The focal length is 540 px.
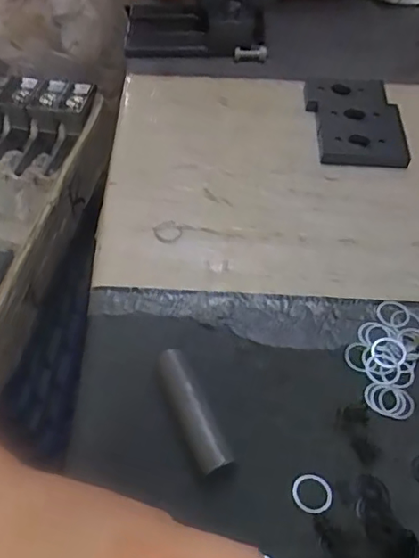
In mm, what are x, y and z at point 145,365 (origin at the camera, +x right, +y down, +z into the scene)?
(-48, 66, 401)

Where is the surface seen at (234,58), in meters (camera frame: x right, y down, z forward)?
(0.028, -0.265, 0.686)

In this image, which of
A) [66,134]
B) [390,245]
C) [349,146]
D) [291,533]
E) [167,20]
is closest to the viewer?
[291,533]

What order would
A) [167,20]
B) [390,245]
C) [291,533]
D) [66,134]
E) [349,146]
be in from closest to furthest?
[291,533]
[390,245]
[349,146]
[167,20]
[66,134]

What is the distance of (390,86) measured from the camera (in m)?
0.650

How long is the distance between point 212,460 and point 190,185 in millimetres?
284

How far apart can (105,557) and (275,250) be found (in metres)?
0.342

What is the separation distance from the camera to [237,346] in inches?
16.86

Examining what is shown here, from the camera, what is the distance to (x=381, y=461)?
38.1cm

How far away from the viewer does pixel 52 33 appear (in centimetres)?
110.9

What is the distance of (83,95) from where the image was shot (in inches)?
32.54

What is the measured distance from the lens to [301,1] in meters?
0.795

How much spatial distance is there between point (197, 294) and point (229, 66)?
36.0 cm

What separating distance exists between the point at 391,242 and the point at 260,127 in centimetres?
18.8

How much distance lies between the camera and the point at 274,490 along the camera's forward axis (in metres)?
0.359

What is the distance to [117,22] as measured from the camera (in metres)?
1.125

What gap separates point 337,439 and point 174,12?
1.893ft

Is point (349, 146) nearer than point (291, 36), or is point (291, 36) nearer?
point (349, 146)

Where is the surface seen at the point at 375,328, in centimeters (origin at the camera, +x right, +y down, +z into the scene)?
(13.1, 4.1, 44.9)

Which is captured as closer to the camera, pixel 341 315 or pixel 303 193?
pixel 341 315

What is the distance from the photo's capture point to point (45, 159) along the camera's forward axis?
802mm

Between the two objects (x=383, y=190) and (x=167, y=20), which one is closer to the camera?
(x=383, y=190)

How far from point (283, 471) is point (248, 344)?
0.338 feet
